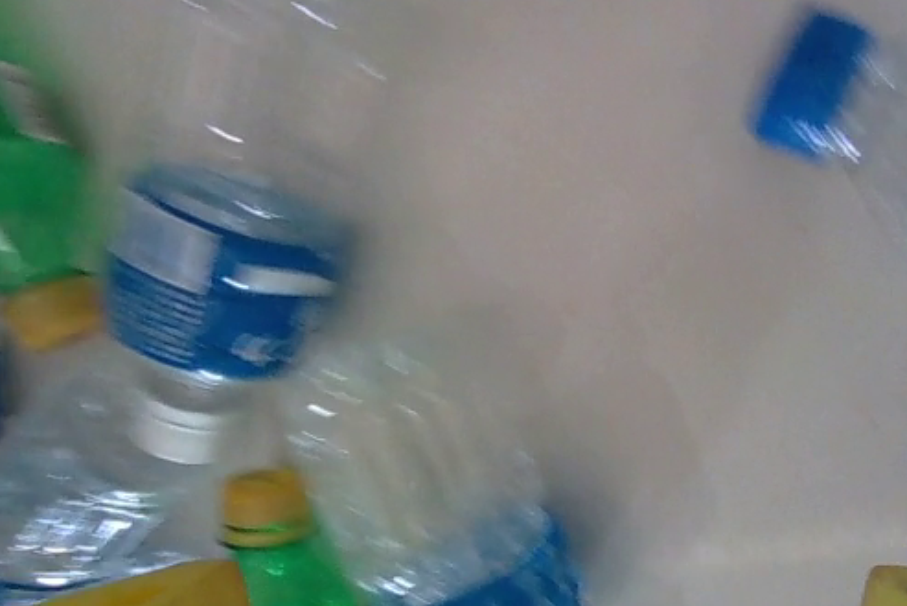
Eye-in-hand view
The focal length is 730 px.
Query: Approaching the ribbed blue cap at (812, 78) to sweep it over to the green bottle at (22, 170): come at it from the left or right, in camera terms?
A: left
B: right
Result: B
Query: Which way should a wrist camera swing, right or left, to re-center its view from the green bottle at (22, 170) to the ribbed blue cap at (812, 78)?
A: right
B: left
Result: A
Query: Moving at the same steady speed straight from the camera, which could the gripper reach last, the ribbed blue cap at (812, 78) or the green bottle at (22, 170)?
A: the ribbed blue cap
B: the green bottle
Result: B
